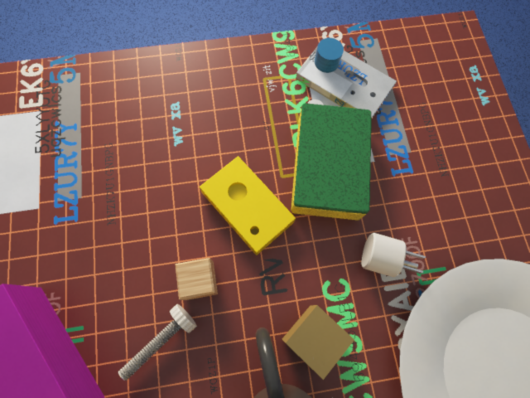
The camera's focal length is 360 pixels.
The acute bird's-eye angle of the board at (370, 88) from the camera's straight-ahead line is 60°.
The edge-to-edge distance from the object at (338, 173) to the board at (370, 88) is 6 millimeters.
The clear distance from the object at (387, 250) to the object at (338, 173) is 17 millimeters.
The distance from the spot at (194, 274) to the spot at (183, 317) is 34 millimeters.
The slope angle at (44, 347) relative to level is 90°.
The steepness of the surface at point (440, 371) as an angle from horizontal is 21°.
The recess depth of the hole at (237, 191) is 5 millimeters.
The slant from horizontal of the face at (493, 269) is 13°.
